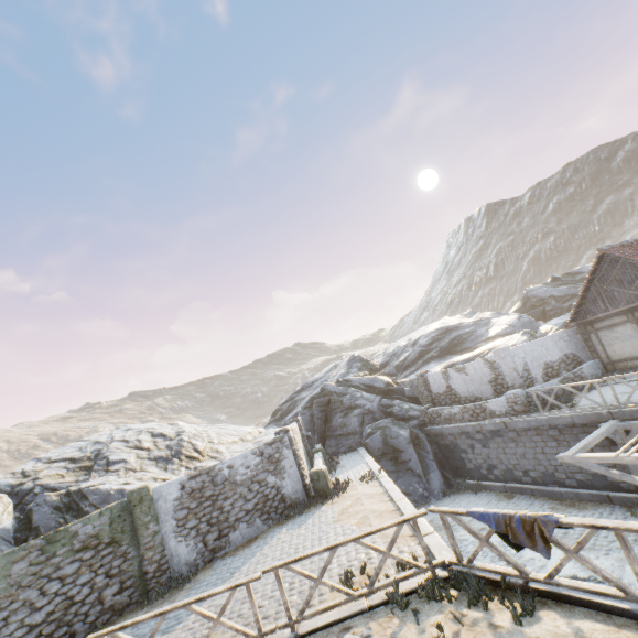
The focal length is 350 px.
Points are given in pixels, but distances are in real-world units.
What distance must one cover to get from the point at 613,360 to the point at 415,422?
10.6 meters

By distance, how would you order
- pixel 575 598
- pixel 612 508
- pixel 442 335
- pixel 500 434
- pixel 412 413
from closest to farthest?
pixel 575 598 < pixel 612 508 < pixel 500 434 < pixel 412 413 < pixel 442 335

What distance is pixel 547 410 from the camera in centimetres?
1507

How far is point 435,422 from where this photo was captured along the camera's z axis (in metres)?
21.2

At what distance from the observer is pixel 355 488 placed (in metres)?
14.4

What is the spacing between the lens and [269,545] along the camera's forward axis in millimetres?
11539

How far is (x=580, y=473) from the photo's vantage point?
14.1m

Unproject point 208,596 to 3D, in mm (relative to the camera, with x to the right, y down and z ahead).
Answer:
(-2136, 5390, 6732)

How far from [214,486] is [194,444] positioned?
28.6 ft

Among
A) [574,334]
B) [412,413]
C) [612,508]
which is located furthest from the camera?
[412,413]

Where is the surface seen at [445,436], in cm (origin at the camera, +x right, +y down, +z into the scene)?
(735, 692, 2051)

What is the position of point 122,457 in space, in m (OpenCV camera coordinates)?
(-10.23, 7.29, 18.16)

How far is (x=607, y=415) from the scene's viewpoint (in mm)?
13032

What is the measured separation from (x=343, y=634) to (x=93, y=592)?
8.37 meters

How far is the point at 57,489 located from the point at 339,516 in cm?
1319

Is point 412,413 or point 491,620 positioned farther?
point 412,413

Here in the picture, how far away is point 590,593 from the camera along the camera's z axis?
16.6 feet

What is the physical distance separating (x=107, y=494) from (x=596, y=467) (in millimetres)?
16563

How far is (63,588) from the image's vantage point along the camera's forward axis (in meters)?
9.80

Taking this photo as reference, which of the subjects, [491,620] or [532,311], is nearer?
[491,620]

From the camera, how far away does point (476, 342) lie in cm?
3099

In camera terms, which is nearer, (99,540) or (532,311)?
(99,540)

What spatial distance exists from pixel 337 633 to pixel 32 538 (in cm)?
1181
